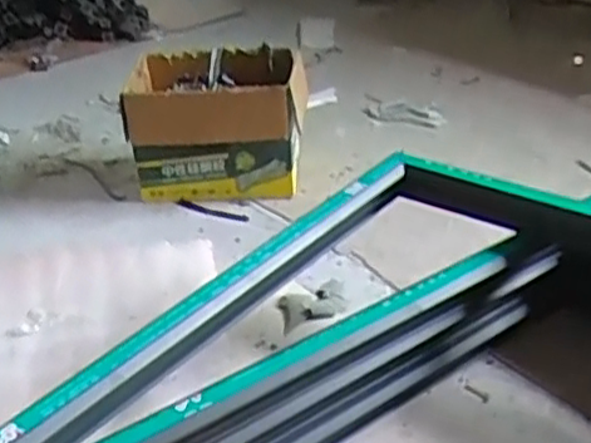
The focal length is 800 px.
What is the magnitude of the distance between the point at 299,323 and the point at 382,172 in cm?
30.9

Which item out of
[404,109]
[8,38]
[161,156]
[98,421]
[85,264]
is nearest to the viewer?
[98,421]

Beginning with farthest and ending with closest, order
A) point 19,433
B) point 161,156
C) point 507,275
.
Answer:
1. point 161,156
2. point 507,275
3. point 19,433

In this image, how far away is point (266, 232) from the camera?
1.574 metres

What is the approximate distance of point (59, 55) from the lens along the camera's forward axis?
255.8cm

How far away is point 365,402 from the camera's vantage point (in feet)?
3.384

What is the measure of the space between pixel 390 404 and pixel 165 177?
0.768 meters

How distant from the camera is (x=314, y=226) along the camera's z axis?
1.017 m

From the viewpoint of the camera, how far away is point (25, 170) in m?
1.833

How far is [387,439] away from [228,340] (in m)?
0.292

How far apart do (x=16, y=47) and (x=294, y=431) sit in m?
1.932

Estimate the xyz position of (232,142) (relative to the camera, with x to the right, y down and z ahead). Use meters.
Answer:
(-0.124, -0.156, 1.581)

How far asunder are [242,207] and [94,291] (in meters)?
0.395

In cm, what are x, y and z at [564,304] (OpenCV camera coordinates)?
(39.0, 12.0, 115.5)

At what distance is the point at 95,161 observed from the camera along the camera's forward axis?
1.876m

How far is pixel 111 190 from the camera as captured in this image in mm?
1726

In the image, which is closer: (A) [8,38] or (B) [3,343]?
(B) [3,343]

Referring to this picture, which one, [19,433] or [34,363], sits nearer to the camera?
[19,433]

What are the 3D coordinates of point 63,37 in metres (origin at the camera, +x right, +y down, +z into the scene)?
(-0.735, -0.585, 2.546)

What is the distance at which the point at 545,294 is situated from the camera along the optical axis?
114.0 centimetres

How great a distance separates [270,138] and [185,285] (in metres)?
0.356

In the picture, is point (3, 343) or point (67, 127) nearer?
point (3, 343)

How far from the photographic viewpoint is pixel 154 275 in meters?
1.397
